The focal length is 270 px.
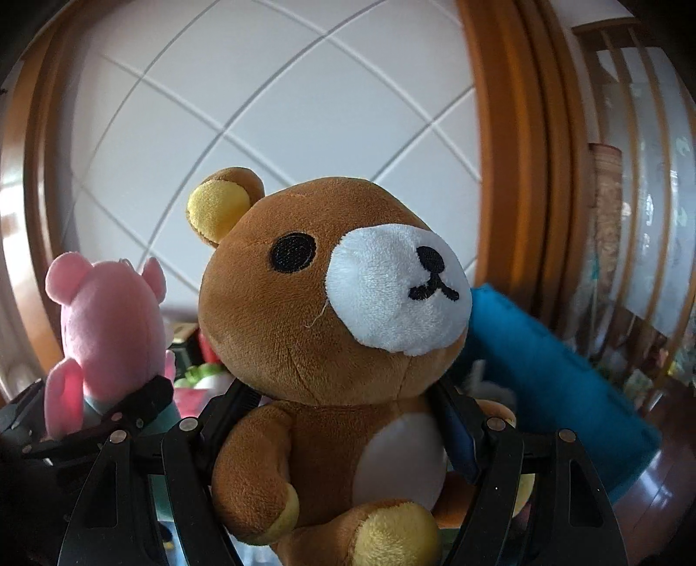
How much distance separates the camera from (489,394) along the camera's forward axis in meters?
0.474

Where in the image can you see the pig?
(108,322)

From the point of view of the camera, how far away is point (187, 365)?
2.104ft

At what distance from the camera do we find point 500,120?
0.497 m

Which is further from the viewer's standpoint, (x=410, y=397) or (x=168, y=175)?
(x=168, y=175)

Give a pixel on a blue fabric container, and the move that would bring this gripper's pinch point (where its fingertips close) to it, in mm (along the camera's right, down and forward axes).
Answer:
(543,379), offset (389, 121, 269)

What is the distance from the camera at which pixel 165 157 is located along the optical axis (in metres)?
0.487

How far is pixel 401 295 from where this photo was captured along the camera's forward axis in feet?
0.236

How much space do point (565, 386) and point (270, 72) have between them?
888 millimetres

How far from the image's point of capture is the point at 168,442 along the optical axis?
62mm

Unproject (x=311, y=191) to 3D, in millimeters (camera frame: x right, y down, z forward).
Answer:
(-12, -40, 94)

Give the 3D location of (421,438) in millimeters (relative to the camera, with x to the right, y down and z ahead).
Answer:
(29, 52, 87)

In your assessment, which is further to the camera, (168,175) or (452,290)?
(168,175)

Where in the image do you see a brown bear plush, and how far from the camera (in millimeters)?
(313, 314), 78 millimeters

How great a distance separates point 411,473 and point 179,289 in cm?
74.2

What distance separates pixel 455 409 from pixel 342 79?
0.665 m

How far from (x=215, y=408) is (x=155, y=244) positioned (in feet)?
2.238

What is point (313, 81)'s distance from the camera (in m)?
0.462

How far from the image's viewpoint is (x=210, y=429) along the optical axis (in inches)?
2.86
